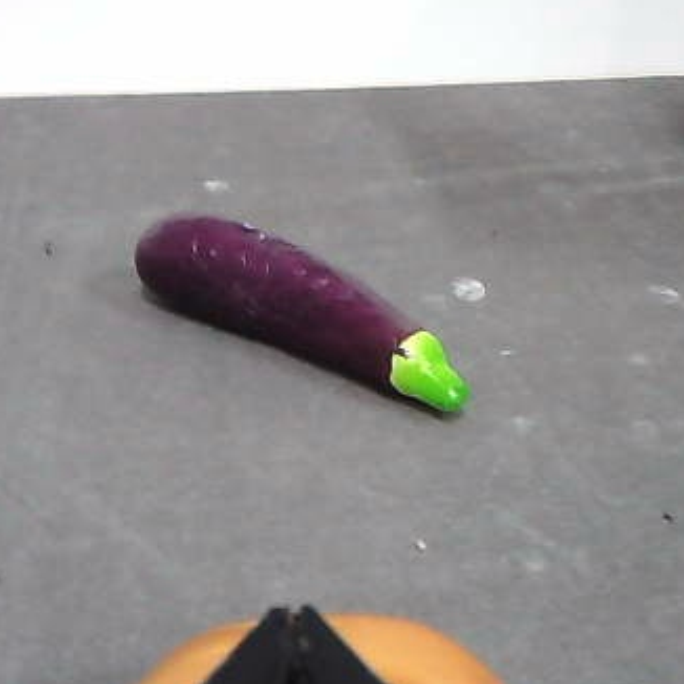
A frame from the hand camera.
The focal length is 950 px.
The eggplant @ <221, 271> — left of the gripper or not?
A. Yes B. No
A.
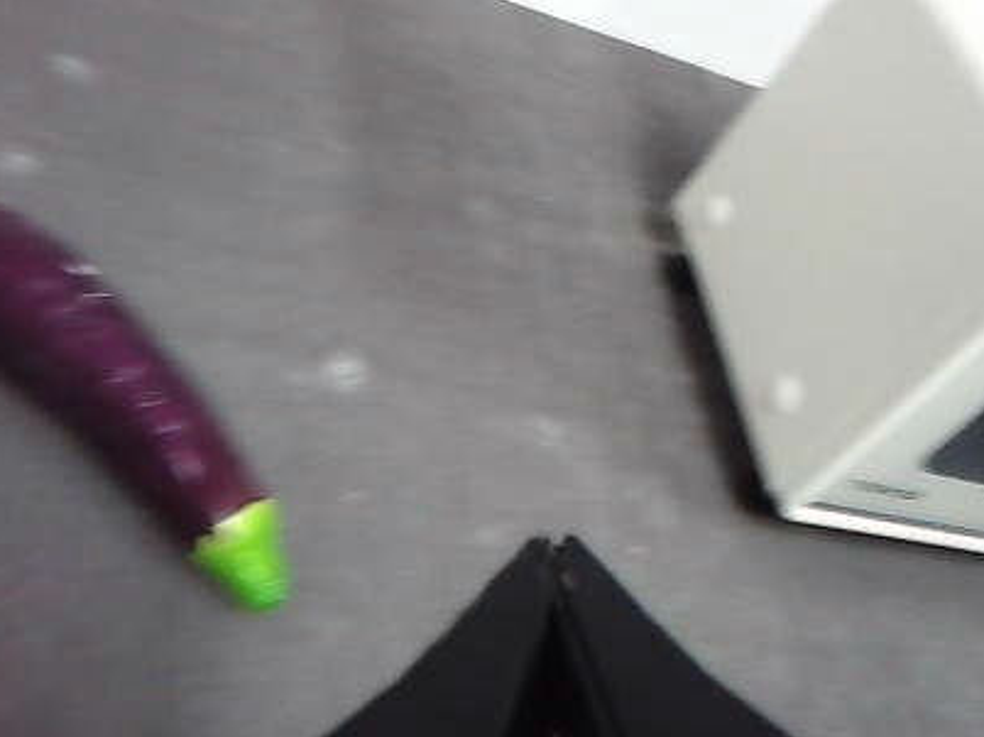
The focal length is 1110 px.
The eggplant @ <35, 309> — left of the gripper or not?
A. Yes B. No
A.
